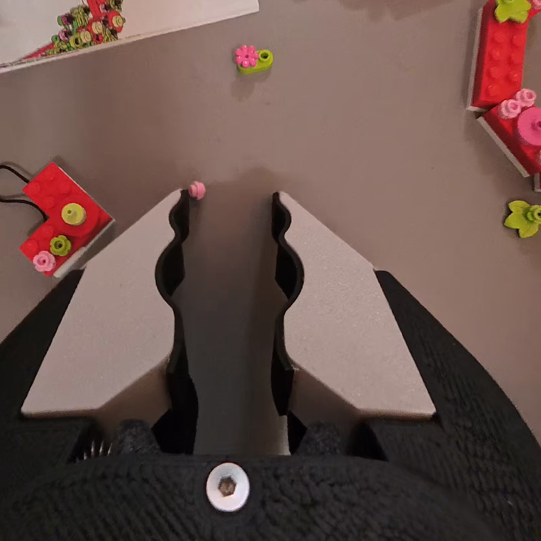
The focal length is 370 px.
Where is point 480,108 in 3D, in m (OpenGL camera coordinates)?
(0.090, 0.072, -0.166)

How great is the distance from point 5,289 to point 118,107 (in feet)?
0.290

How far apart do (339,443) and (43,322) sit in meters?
0.063

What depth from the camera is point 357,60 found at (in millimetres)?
160

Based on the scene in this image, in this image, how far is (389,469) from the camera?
2.26 inches

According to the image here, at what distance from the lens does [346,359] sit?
7.6cm

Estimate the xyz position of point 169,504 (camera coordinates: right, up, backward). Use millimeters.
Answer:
(-14, -30, -51)

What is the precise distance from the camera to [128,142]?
14.7cm

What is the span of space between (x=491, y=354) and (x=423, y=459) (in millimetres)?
121

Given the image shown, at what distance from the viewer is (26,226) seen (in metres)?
0.141

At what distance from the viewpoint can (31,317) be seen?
78 millimetres

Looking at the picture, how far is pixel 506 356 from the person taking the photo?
0.544 ft

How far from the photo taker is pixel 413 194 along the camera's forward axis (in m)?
0.163

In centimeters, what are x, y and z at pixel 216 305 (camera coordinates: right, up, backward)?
(-2.3, -1.3, -15.1)

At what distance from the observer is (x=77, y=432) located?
0.199 ft
